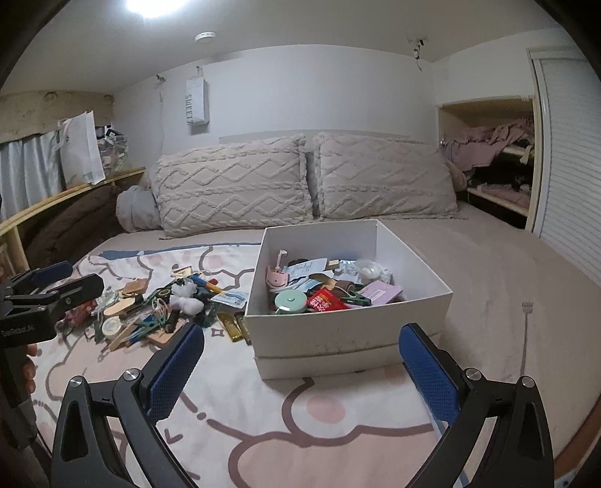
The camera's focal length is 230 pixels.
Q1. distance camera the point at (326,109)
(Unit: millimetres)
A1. around 1142 millimetres

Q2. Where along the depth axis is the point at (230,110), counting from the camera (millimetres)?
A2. around 1111 millimetres

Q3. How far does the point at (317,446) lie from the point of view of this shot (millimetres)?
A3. around 190 millimetres

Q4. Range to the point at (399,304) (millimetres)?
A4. around 246 millimetres

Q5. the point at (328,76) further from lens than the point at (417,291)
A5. yes

